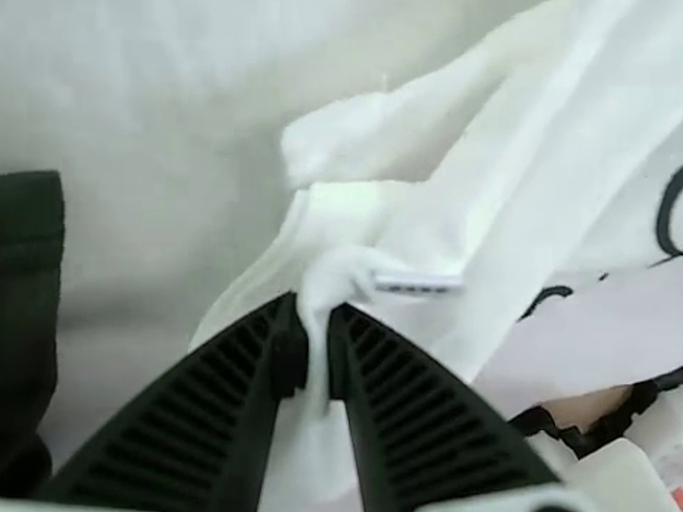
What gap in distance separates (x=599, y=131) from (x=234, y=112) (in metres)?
0.08

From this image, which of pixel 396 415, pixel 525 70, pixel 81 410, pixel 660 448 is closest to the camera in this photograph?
pixel 396 415

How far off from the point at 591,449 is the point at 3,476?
0.20 meters

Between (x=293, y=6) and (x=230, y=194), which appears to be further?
(x=230, y=194)

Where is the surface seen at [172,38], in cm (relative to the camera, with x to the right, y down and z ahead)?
(-2.9, -3.8, 11.1)

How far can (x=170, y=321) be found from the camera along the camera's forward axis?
0.16 meters

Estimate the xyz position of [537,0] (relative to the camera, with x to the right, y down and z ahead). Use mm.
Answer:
(37, -48, 121)

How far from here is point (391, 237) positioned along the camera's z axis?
0.14 metres

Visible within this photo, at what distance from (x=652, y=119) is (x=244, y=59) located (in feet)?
0.29

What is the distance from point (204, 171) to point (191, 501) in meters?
0.07

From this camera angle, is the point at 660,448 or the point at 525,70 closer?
the point at 525,70

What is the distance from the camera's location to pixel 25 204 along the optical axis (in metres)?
0.12

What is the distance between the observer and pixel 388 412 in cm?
10.0

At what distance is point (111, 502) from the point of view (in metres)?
0.08

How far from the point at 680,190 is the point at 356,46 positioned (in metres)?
0.10

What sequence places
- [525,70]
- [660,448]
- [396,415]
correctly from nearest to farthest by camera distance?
[396,415]
[525,70]
[660,448]

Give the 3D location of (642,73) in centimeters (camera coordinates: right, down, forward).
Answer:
(6.2, -3.8, 13.2)

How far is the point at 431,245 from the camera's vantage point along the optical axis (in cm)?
14.0

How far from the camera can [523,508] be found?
77 millimetres

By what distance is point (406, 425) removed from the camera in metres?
0.10

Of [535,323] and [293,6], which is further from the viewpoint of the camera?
[535,323]

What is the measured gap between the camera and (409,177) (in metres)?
0.14

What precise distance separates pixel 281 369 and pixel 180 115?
0.05 m
